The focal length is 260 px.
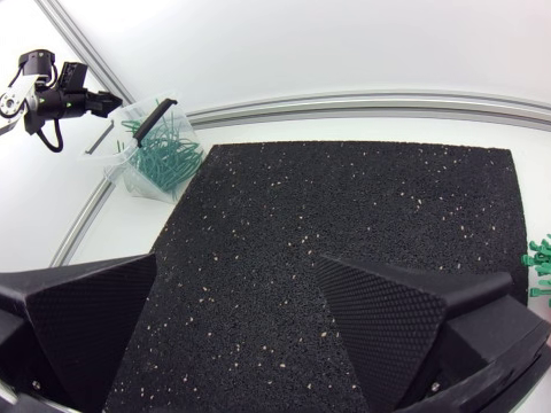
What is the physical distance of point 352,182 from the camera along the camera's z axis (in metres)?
0.37

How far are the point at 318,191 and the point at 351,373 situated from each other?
0.26 m

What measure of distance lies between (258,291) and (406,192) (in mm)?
241

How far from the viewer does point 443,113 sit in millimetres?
380

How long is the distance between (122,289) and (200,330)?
29.4 centimetres

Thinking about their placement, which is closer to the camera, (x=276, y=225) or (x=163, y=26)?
(x=276, y=225)

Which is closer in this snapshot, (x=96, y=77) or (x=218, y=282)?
(x=218, y=282)

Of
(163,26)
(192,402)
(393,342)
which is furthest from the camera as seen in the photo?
(163,26)

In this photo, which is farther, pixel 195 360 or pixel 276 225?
pixel 276 225

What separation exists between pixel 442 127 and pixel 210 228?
44.5 cm

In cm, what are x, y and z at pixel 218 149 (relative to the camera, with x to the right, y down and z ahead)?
(-12.2, -12.4, 54.9)

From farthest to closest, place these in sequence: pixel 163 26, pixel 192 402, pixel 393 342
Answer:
pixel 163 26
pixel 192 402
pixel 393 342

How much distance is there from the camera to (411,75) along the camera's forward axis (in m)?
0.39

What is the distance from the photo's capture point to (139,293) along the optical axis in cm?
8.1

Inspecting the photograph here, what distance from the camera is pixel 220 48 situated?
477mm

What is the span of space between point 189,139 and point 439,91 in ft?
1.68

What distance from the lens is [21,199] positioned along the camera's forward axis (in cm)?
45.4

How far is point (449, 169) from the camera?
0.32 metres

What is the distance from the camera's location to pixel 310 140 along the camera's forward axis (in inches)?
18.08

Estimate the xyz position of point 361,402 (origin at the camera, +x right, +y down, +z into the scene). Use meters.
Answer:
(0.098, 0.205, 0.207)

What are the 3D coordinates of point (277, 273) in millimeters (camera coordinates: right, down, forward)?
(4, 88, 336)

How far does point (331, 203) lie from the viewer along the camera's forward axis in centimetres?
36.8

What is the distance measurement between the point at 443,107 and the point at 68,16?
0.97 metres
